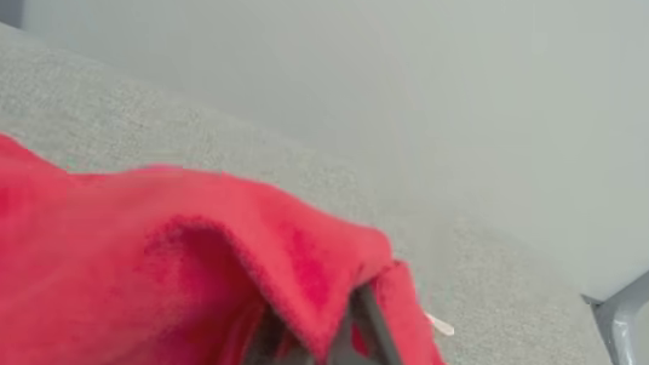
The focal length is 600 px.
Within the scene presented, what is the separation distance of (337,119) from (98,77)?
0.40 m

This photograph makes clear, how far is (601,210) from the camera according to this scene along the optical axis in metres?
0.81

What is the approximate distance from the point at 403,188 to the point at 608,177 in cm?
47.0

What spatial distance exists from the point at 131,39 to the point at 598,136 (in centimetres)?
54.6

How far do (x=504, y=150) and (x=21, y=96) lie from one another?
582mm

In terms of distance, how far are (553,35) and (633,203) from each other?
0.964 ft

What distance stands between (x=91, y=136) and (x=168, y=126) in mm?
50

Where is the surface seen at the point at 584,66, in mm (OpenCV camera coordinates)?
(277, -123, 662)

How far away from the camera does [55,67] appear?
1.064 feet

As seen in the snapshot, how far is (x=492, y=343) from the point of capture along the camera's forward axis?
0.33 meters

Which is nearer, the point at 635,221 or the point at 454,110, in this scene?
the point at 454,110

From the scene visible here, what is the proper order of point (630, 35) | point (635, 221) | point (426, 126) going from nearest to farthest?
point (630, 35), point (426, 126), point (635, 221)

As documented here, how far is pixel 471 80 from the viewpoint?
0.67 meters

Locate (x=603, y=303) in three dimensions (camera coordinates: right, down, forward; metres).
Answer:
(0.439, 0.192, 0.943)

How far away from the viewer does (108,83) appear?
0.34 metres

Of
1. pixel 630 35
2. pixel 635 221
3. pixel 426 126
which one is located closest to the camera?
pixel 630 35

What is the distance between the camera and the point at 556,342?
0.37 metres

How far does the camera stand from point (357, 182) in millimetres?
386

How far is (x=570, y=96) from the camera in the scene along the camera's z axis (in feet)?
2.26

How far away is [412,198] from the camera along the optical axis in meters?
0.41

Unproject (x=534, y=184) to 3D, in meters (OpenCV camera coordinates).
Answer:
(0.268, 0.005, 0.778)

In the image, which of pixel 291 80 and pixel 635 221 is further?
pixel 635 221
